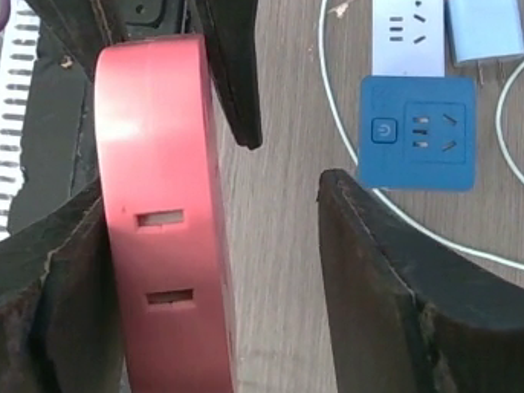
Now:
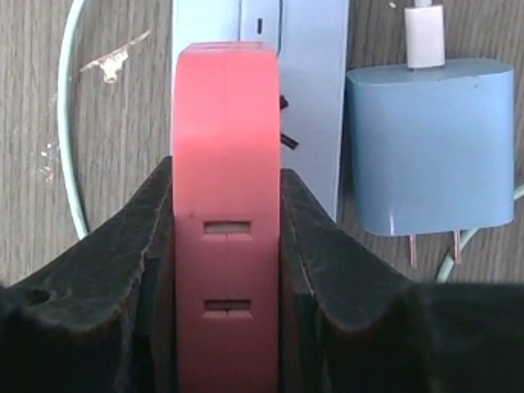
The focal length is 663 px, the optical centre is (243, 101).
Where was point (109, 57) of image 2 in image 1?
[339, 7]
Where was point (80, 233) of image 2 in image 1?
[326, 86]
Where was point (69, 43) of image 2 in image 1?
[325, 1]
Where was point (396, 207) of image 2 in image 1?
[469, 46]
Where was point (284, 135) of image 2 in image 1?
[419, 16]
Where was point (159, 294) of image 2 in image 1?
on the gripper
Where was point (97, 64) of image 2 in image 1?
[334, 10]
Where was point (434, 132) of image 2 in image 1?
[483, 13]
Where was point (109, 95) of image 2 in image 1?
[339, 22]
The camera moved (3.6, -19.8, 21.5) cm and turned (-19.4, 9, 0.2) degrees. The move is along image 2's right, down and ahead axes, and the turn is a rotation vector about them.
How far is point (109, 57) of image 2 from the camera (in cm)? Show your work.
In image 1: (339, 7)
Lens distortion: small
With the camera's turn undone = (339, 7) rotated by (19.4, -9, -0.2) degrees = (237, -242)
Disparity in y = -242 - 57 = -299 px
Pixels from centre = -242 - 101 = -343 px
Depth = (focal length · move down - pixels from centre · move ahead) / disparity = (663 · (-19.8) - (-343) · 21.5) / (-299) = (-13127.4 - (-7374.5)) / (-299) = -5752.9 / (-299) = 19.2 cm
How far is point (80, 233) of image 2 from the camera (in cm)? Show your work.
In image 1: (326, 86)
Lens distortion: small
With the camera's turn undone = (326, 86) rotated by (19.4, -9, -0.2) degrees = (222, -149)
Disparity in y = -149 - 233 = -382 px
Pixels from centre = -149 - 101 = -250 px
Depth = (focal length · move down - pixels from centre · move ahead) / disparity = (663 · (-19.8) - (-250) · 21.5) / (-382) = (-13127.4 - (-5375)) / (-382) = -7752.4 / (-382) = 20.3 cm
